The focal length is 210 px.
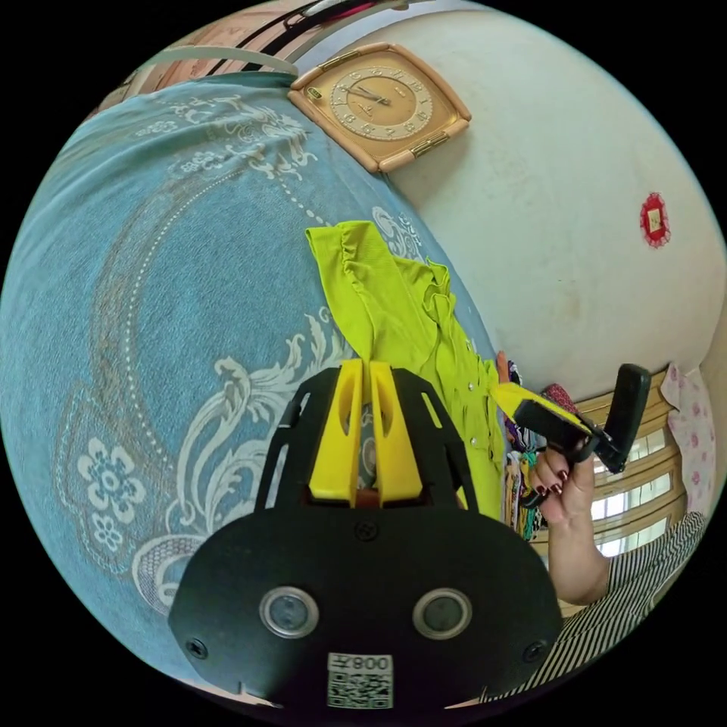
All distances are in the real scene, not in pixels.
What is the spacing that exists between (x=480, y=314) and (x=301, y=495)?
1190mm

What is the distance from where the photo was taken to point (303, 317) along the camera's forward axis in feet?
0.64

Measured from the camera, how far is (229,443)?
119mm

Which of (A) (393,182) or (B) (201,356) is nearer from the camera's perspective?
(B) (201,356)

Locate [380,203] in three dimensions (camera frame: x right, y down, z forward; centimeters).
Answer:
(3.7, -42.0, 43.8)

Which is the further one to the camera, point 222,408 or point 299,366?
point 299,366

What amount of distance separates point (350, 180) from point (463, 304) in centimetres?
59.2

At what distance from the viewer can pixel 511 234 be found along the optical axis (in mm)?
643

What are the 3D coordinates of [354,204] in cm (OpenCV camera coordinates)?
(-2.1, -32.1, 33.9)

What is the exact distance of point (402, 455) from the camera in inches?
2.87

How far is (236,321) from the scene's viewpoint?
0.14 meters

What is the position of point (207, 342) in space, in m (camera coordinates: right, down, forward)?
(-0.109, -0.020, 0.123)

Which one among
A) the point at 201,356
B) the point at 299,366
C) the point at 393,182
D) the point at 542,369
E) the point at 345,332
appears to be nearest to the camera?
the point at 201,356

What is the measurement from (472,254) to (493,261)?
0.10 metres

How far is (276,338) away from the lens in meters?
0.17

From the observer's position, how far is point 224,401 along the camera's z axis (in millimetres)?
124

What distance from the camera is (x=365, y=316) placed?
0.819 ft

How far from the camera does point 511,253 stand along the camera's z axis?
0.71 metres

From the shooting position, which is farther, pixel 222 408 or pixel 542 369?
pixel 542 369

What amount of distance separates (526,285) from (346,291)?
1027 mm

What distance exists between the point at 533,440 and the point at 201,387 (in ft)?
5.75

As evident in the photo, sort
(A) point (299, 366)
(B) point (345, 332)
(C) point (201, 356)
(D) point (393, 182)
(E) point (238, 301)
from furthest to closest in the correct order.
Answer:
(D) point (393, 182) → (B) point (345, 332) → (A) point (299, 366) → (E) point (238, 301) → (C) point (201, 356)

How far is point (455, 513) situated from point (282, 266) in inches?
8.92
